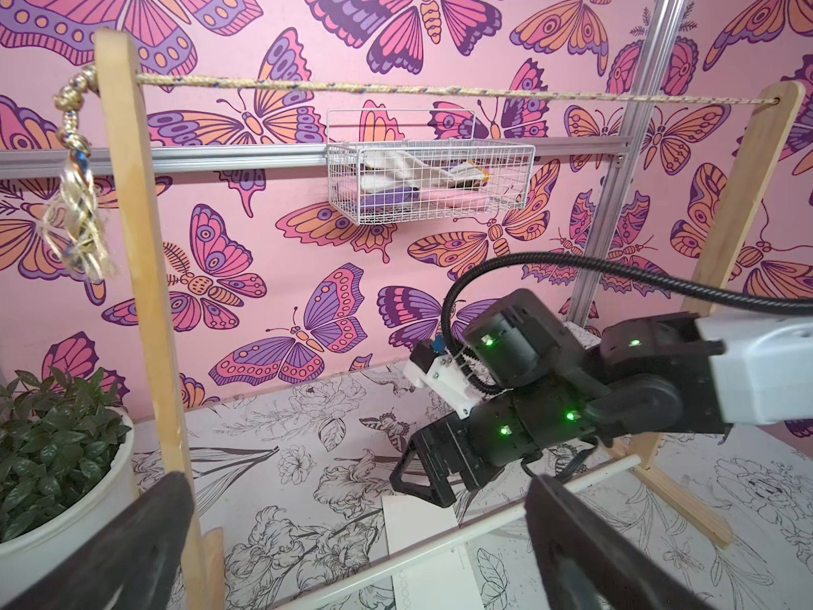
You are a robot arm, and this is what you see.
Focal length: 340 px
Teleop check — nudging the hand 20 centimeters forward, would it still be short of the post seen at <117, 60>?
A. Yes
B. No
B.
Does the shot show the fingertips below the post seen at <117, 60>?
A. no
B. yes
B.
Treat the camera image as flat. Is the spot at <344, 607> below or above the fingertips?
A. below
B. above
A.
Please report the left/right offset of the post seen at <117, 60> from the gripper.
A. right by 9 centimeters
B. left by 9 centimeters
B.
